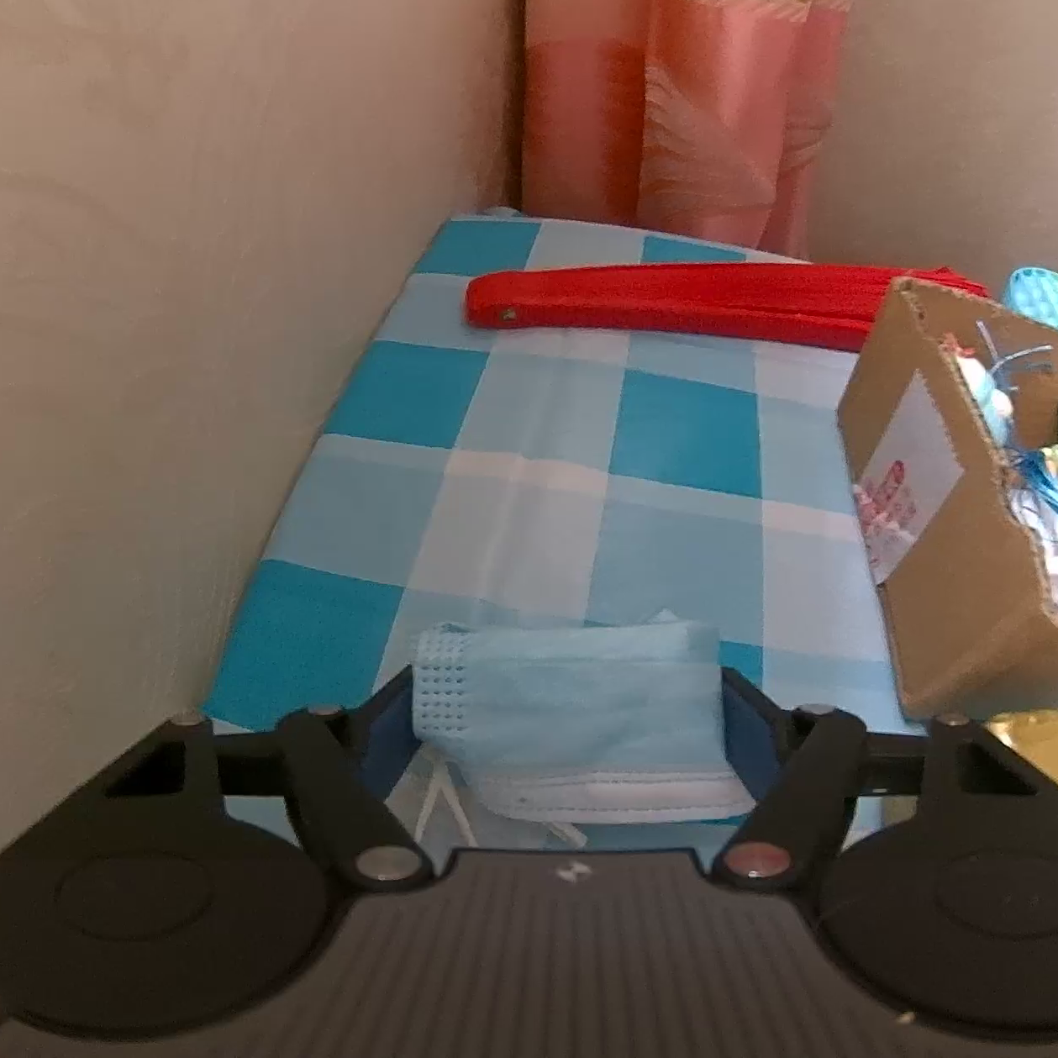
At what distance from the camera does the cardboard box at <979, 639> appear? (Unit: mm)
134
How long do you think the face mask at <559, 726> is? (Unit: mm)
63
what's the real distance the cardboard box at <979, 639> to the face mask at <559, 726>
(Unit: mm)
108
